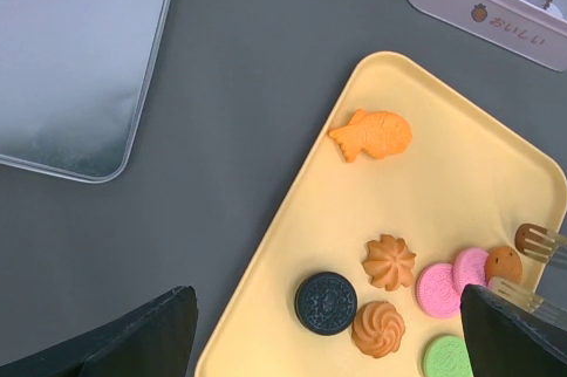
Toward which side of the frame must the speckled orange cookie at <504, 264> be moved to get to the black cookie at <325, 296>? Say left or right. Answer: Left
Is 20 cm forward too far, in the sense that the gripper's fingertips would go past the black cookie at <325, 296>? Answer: Yes
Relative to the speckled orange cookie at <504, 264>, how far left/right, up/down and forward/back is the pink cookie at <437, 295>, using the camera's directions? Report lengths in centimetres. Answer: Left by 5.7 cm, down by 2.4 cm, back by 1.2 cm
